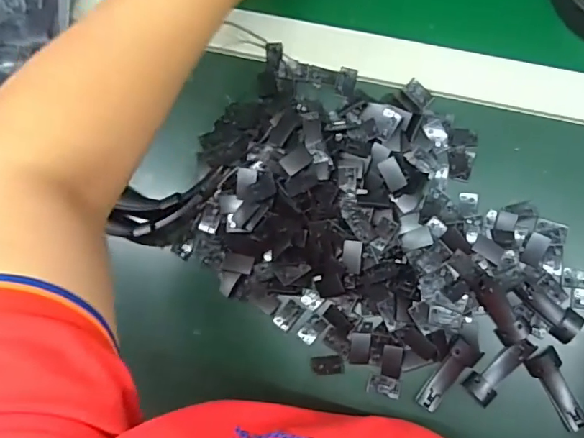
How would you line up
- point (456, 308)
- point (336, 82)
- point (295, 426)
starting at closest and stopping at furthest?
point (295, 426) → point (456, 308) → point (336, 82)

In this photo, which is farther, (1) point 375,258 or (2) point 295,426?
(1) point 375,258

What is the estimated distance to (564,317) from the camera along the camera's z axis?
33.5cm

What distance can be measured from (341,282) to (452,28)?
0.33 m

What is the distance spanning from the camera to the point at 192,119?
459 mm

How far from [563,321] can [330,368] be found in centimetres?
18.6

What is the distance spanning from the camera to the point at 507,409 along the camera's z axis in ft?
1.12

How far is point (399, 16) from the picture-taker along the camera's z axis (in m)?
0.52

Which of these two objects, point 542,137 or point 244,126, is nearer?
point 542,137

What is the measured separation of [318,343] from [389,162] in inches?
6.17

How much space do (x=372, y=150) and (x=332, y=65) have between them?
9.2 centimetres

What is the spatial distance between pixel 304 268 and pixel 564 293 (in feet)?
0.68

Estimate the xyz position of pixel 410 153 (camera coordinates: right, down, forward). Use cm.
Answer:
(9.9, -5.4, 38.9)

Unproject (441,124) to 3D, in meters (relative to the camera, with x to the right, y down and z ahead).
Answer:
(0.126, -0.078, 0.390)

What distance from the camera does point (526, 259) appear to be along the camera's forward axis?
1.163ft

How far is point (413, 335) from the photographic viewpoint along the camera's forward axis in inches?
14.43

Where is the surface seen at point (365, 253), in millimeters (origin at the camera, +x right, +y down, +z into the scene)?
(60, 27, 373)

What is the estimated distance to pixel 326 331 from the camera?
0.39m

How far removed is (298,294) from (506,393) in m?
0.18

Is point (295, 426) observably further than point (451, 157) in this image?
No

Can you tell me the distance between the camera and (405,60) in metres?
0.42

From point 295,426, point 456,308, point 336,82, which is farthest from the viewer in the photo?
point 336,82

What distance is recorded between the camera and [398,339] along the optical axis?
372 millimetres
